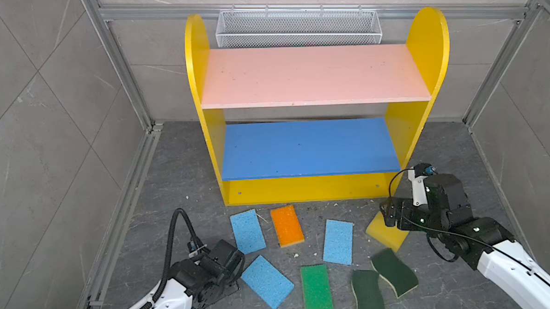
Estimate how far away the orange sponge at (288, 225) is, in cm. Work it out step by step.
Physical size ≈ 10.9 cm
Opposite edges: (282, 207), (293, 243)
Size in pixels = sqrt((293 - 282)^2 + (243 - 207)^2) = 38 px
Focal length ≈ 340 px
Distance = focal length * physical size / size in pixels = 340 * 10.9 / 38 = 97.5 cm
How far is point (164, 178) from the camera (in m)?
1.081
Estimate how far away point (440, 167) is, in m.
1.107
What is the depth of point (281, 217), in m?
0.964
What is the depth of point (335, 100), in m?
0.710
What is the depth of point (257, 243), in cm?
92.0
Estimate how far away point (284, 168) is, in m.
0.916
